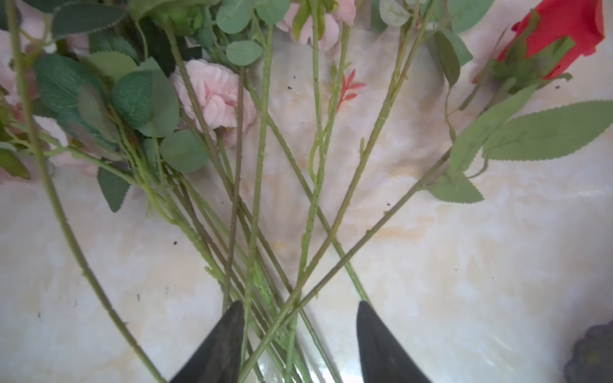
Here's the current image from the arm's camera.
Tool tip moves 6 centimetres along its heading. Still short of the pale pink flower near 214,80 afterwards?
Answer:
yep
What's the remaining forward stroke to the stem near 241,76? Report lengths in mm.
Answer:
145 millimetres ahead.
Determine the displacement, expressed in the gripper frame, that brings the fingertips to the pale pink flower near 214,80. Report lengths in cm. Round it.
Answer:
Shift 6 centimetres to the left, 8 centimetres up and 12 centimetres forward.
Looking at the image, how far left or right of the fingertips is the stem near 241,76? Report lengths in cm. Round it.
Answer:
Roughly 5 centimetres to the left.
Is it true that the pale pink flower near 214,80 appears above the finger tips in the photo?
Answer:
Yep.
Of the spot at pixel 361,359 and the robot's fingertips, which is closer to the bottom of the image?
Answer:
The spot at pixel 361,359 is nearer the bottom of the image than the robot's fingertips.
